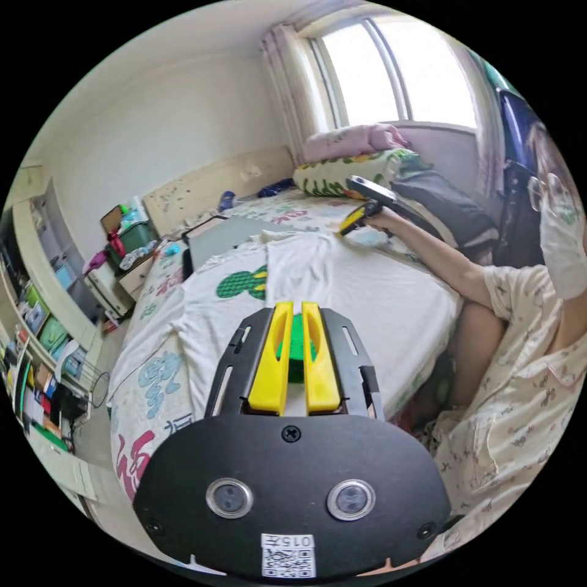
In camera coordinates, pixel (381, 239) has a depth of 36.2 inches.
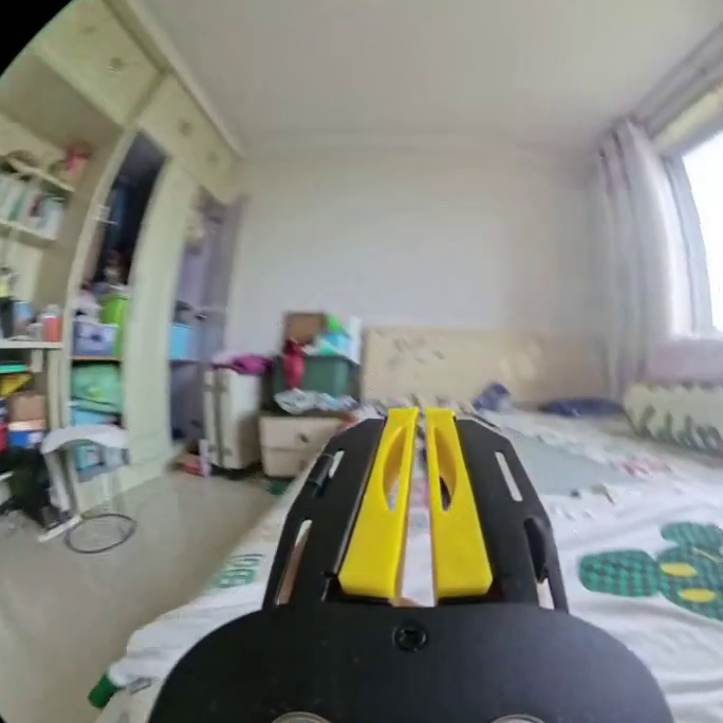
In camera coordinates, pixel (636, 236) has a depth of 101.3 inches.
